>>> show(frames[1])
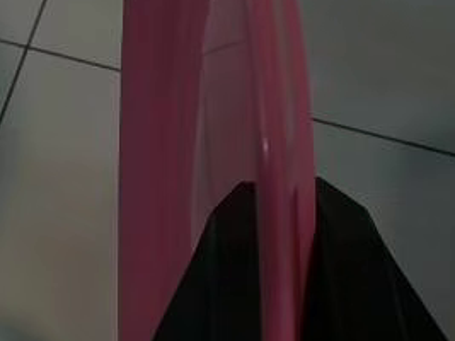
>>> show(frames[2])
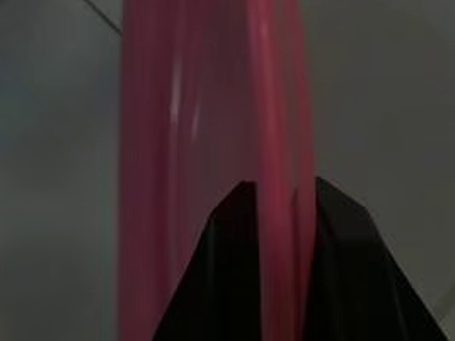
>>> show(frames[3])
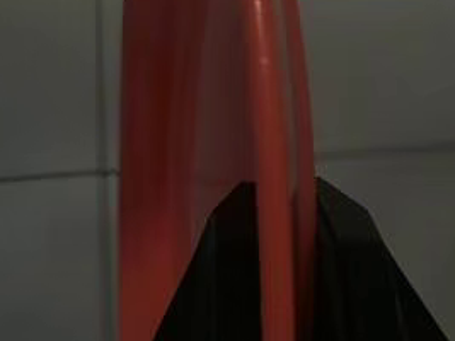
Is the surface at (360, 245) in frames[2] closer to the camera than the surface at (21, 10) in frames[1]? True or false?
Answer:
True.
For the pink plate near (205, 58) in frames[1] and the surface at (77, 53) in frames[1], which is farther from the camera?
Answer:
surface at (77, 53) in frames[1]
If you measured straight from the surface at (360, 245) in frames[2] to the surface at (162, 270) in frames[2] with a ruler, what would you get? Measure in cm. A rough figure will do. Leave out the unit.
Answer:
13
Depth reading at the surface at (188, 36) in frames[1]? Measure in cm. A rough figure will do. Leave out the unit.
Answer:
17
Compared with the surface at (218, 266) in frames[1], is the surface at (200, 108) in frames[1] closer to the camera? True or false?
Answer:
False.
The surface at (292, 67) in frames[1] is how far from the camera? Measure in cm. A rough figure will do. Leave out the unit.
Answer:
8
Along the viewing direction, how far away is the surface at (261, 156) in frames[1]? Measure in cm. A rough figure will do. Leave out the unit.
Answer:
7
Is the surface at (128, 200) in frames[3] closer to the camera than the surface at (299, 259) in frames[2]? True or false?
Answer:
False.
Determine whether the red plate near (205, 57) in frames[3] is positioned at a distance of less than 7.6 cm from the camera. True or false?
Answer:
False.
